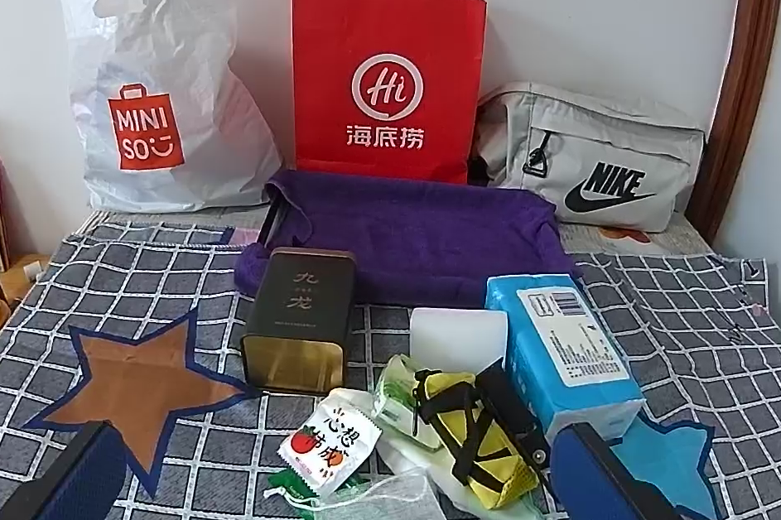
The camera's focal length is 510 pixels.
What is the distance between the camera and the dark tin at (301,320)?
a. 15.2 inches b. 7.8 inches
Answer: a
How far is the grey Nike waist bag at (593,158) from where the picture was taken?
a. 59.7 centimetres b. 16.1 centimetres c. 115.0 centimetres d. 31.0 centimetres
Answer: a
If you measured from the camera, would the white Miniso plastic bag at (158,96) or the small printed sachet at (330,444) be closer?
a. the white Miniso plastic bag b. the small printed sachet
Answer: b
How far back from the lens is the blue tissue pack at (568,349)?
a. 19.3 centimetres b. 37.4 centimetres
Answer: b
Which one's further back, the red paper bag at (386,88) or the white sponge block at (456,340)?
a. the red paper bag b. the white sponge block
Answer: a
